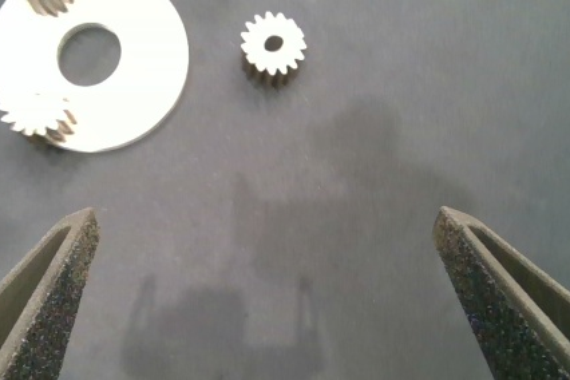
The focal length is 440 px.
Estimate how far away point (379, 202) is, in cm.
30.6
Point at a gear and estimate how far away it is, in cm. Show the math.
Position in the image: (274, 44)
Endpoints: (243, 33), (299, 61)
Apparent size = sqrt((299 - 243)^2 + (61 - 33)^2) = 63 px
Actual size ≈ 4.2 cm
Distance from the camera = focal length * actual size / apparent size = 440 * 4.2 / 63 = 29.3 cm
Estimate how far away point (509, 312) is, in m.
0.09
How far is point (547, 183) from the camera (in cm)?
30.8
